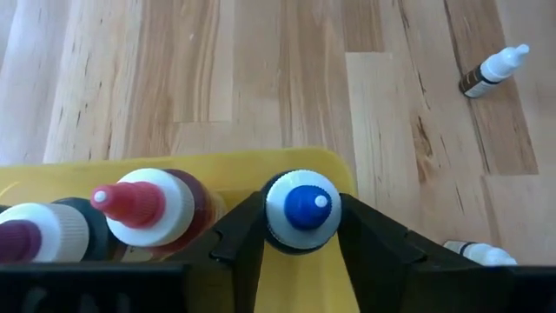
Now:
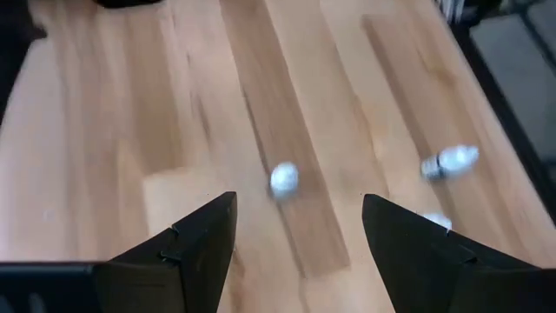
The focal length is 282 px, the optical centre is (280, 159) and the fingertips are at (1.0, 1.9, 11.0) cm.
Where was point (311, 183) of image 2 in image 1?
[504, 88]
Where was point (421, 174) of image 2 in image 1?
out of view
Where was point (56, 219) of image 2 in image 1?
[273, 70]
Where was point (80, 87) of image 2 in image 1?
out of view
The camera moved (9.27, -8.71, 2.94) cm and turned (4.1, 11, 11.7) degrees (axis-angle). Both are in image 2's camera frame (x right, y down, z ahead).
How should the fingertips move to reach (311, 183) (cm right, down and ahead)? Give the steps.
In image 1: (504, 88)
Lens distortion: small
With the camera's turn undone = (504, 88) rotated by (-4.1, -11, -11.7) degrees = (410, 83)
Disparity in y = 83 - 183 = -100 px
Pixels from centre = 83 - 159 = -76 px
Depth = (focal length * move down - pixels from centre * move ahead) / disparity = (282 * (-8.71) - (-76) * 2.94) / (-100) = (-2456.22 - (-223.44)) / (-100) = -2232.78 / (-100) = 22.3 cm
Right of the camera = (x - centre x) * depth / focal length = (311 - 280) * 22.3 / 282 = 2.5 cm
Down from the camera = (y - centre y) * depth / focal length = (183 - 159) * 22.3 / 282 = 1.9 cm
Offset = (right, down, depth) - fingertips = (2.5, 1.9, 22.3) - (1.0, 1.9, 11.0) = (1.5, 0.0, 11.3) cm
Would the fingertips close on that exact spot? no
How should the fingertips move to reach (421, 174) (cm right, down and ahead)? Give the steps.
In image 1: out of view, so can't triangulate
Depth by eye ≈ 23.4 cm
Right of the camera = (x - centre x) * depth / focal length = (421 - 280) * 23.4 / 282 = 11.7 cm
Down from the camera = (y - centre y) * depth / focal length = (174 - 159) * 23.4 / 282 = 1.2 cm
Offset = (right, down, depth) - fingertips = (11.7, 1.2, 23.4) - (1.0, 1.9, 11.0) = (10.7, -0.7, 12.4) cm
Would the fingertips close on that exact spot? no
